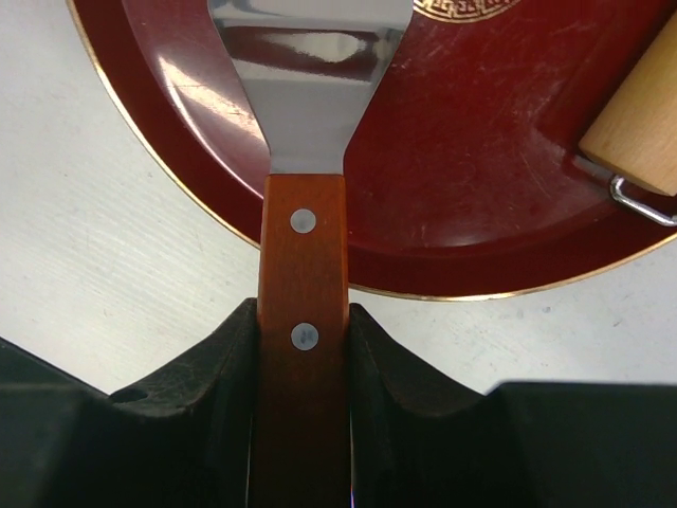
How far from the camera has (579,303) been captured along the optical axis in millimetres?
246

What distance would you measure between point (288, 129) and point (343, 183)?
0.024 meters

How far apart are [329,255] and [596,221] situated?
0.498 ft

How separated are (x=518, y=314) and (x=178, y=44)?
0.701 feet

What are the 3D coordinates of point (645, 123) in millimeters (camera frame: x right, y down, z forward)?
(110, -47, 170)

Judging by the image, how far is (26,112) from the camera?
21.2cm

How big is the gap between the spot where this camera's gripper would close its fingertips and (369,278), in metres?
0.079

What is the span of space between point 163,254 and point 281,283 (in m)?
0.145

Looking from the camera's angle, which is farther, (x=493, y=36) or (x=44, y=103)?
(x=44, y=103)

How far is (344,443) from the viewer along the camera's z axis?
11.0cm

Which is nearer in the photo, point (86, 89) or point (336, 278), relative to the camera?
point (336, 278)

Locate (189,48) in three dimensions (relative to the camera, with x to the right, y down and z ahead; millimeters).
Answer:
(-65, -90, 195)

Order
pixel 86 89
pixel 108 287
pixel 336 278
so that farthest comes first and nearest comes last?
pixel 108 287
pixel 86 89
pixel 336 278

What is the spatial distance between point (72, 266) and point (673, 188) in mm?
284

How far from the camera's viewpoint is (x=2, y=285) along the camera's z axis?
25.4 centimetres

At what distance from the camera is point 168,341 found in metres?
0.266

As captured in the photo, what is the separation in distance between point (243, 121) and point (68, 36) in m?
0.087

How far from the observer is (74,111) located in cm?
21.1

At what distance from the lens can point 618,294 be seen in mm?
243

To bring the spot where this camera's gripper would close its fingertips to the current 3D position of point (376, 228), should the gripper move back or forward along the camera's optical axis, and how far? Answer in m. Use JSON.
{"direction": "forward", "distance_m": 0.078}

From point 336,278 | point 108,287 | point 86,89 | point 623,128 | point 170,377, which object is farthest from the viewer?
point 108,287

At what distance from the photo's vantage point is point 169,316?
259 mm

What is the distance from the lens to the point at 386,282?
0.223 m

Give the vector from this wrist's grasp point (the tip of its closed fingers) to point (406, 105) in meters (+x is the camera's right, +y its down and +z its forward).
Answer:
(0.042, -0.083, 0.053)

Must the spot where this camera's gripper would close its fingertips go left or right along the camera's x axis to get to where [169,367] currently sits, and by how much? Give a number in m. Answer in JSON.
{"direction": "left", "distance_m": 0.021}

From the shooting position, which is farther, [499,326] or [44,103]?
[499,326]

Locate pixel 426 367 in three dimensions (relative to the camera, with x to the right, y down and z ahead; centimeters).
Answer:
(1.7, 2.2, 9.1)
